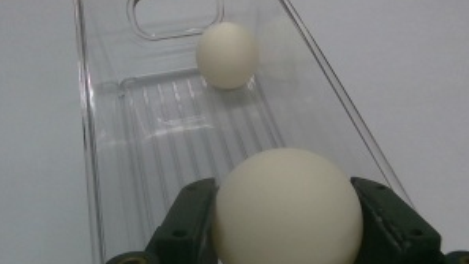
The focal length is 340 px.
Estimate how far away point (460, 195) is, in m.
0.20
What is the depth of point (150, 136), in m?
0.21
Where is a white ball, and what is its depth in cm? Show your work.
Location: (292, 258)
Endpoints: (215, 214), (361, 234)
Span in pixels = √((361 - 215)² + (234 - 214)²) = 147 px
Real span ≈ 3.7 cm
Depth = focal length · real span / span in pixels = 340 · 3.7 / 147 = 8.6 cm
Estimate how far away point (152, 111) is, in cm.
21.7
